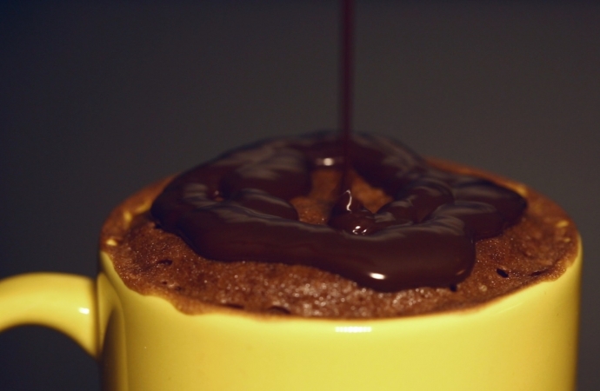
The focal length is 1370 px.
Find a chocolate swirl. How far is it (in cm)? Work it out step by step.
Pixel: (352, 234)
Opposite edges: (156, 200), (516, 221)
Size in pixels = √((516 - 156)² + (221 - 200)²) = 361 px
True size ≈ 6.1 cm
Depth = focal length × true size / size in pixels = 1370 × 6.1 / 361 = 23.1 cm
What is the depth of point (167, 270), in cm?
22.5
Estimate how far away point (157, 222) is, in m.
0.242
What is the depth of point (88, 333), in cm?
24.1
